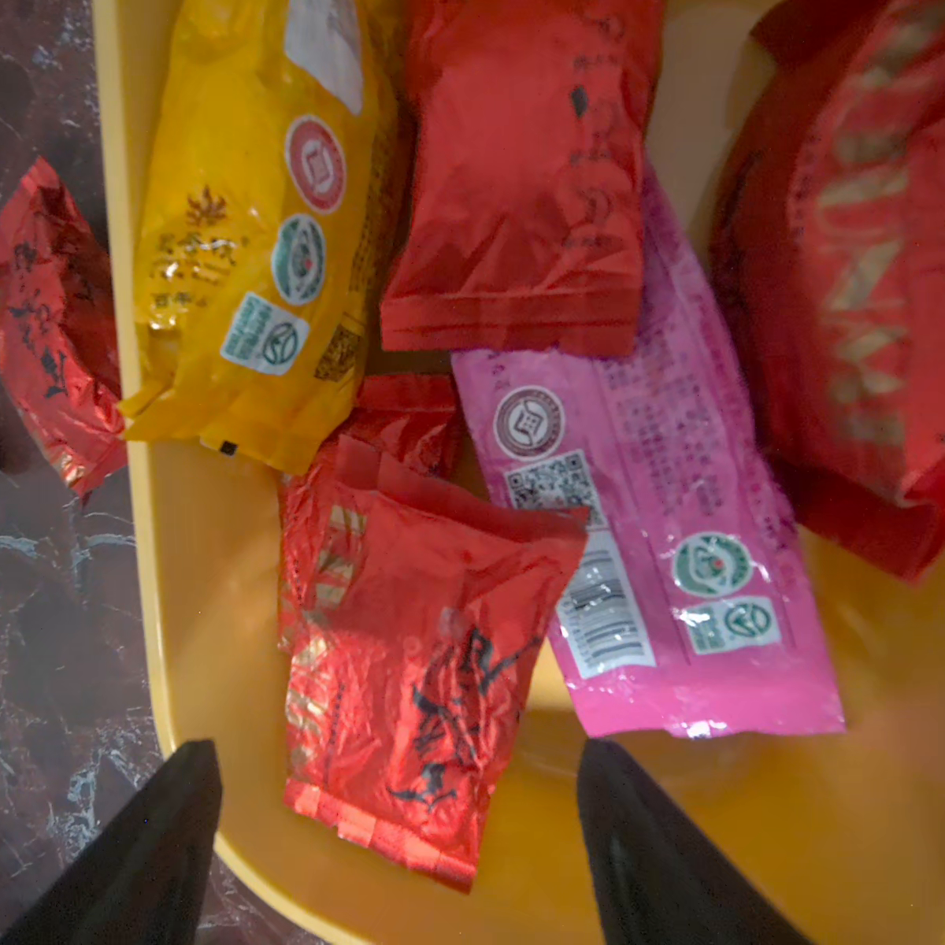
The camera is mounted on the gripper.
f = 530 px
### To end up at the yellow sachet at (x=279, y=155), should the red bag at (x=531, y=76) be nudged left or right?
left

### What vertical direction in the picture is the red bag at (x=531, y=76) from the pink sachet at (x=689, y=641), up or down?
up

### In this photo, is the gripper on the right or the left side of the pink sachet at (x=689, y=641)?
left

